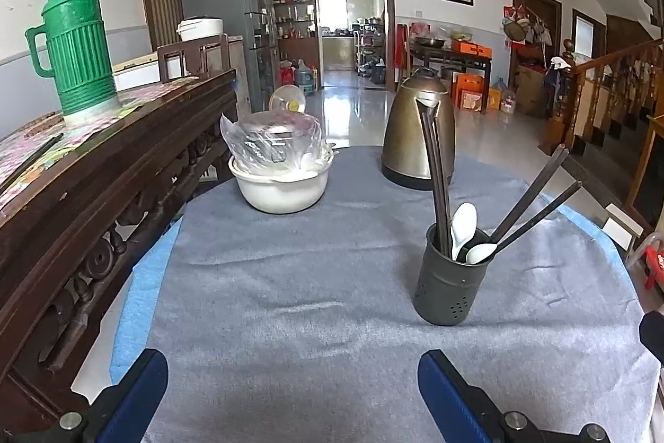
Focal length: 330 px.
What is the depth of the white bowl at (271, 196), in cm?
56.8
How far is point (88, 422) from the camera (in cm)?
6.6
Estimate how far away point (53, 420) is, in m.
0.29
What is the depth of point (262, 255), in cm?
47.6
